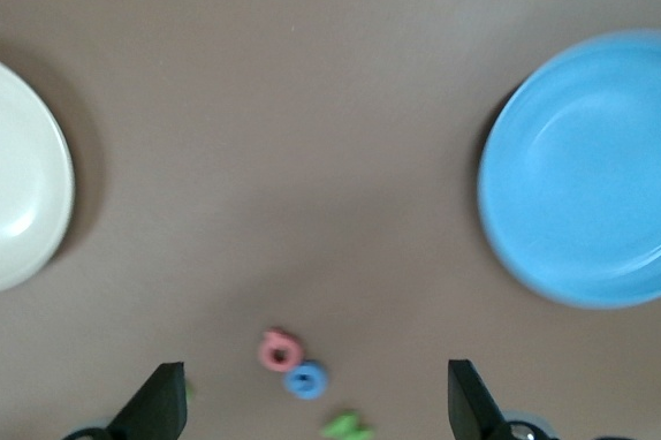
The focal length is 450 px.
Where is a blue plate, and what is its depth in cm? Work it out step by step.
Position in the image: (602, 171)
Edge pixels: (594, 38), (594, 306)
Span in the image = 306 - 38 = 268 px
Actual span ≈ 20.0 cm
Depth = focal length * actual span / span in the image = 450 * 20.0 / 268 = 33.6 cm
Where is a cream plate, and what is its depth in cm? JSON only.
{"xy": [10, 194], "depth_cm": 37.3}
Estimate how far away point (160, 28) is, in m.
0.35
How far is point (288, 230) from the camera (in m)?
0.37
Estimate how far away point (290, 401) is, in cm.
40.2
